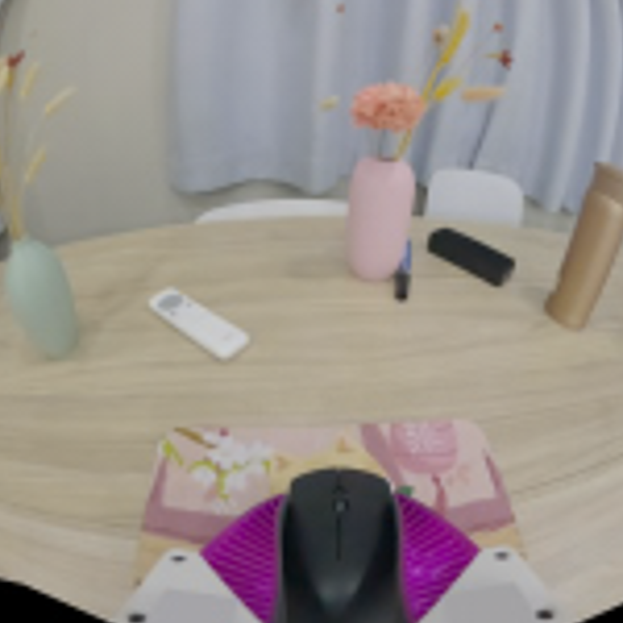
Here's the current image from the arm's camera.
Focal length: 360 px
Prompt: At what distance from the camera does pixel (371, 292) appear (cm)? Digits only.
Response: 41.7

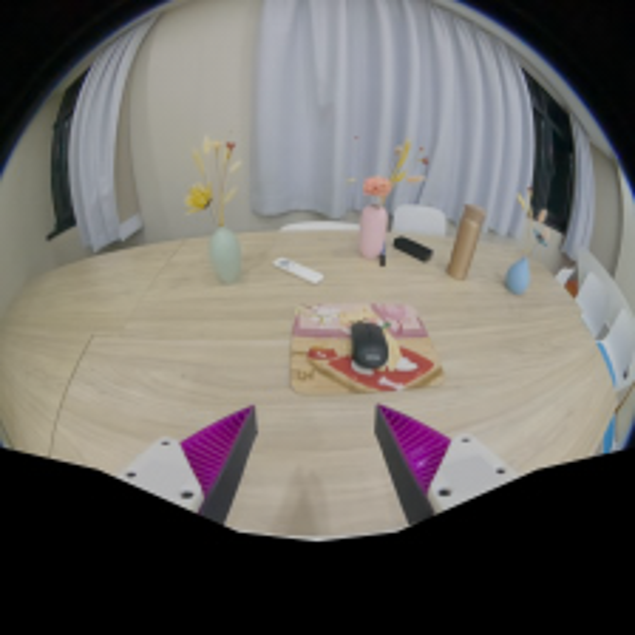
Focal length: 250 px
Prompt: At what distance from the camera does pixel (143, 163) appear (cm)? Digits only.
Response: 81.9

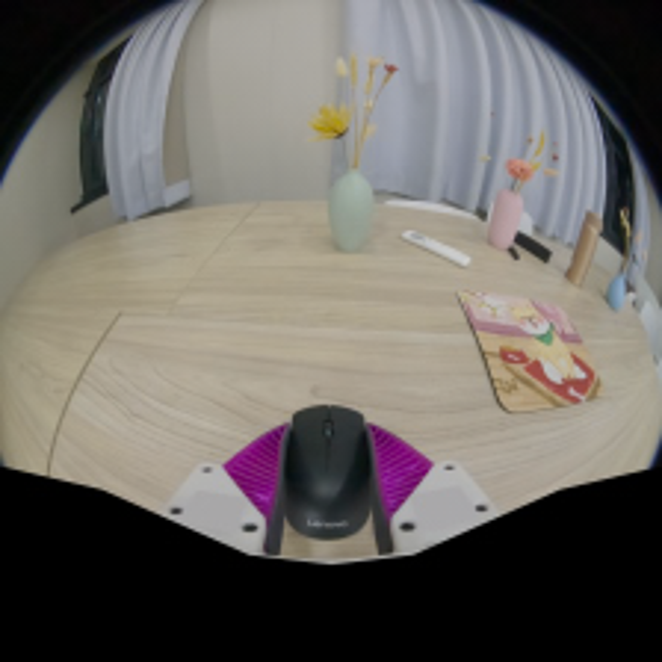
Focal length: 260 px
Prompt: At what distance from the camera does pixel (175, 311) appear (cm)? Digits only.
Response: 30.2

